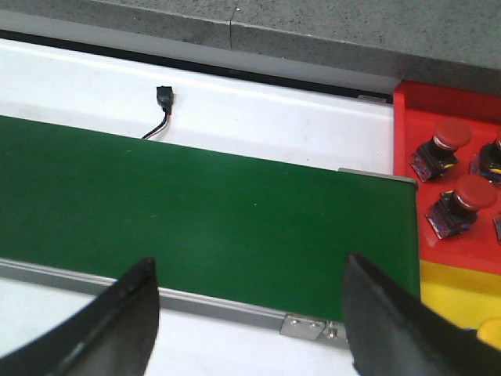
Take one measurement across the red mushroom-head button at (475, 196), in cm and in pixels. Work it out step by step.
Actual size ~ 3.5 cm
Edge pixels: (475, 175), (475, 210)
Apparent size = 210 - 175 = 35 px
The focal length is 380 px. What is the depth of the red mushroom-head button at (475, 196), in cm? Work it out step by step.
Distance from the camera = focal length * actual size / apparent size = 380 * 3.5 / 35 = 38.0 cm
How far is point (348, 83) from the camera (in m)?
0.528
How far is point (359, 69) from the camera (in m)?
0.476
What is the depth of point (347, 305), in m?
0.109
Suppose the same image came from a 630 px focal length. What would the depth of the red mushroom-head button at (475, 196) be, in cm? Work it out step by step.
Distance from the camera = focal length * actual size / apparent size = 630 * 3.5 / 35 = 63.0 cm
